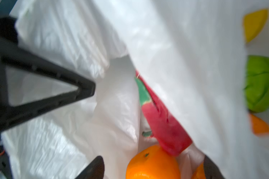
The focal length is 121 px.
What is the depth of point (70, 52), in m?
0.090
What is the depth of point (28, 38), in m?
0.078
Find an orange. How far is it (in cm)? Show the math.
Location: (152, 169)
Endpoints: (126, 169), (179, 169)
Size in the image = 179 - 126 = 53 px
Physical size: about 7.0 cm
Distance from the camera = focal length * physical size / size in the image = 121 * 7.0 / 53 = 16.0 cm
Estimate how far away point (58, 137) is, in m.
0.127
